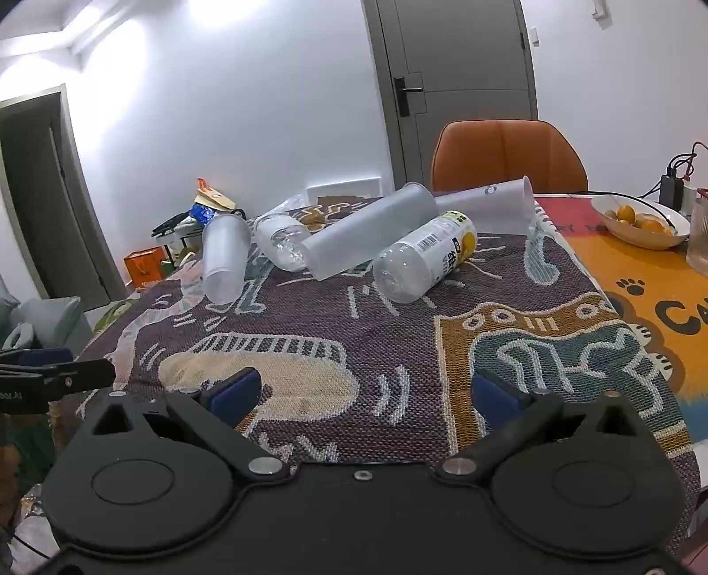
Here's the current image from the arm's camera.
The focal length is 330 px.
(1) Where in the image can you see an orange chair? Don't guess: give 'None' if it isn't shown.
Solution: (509, 155)
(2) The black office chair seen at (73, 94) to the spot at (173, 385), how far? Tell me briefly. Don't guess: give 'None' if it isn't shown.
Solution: None
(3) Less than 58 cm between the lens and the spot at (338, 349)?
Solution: Yes
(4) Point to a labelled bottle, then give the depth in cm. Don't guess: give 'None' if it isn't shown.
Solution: (425, 259), 31.2 cm
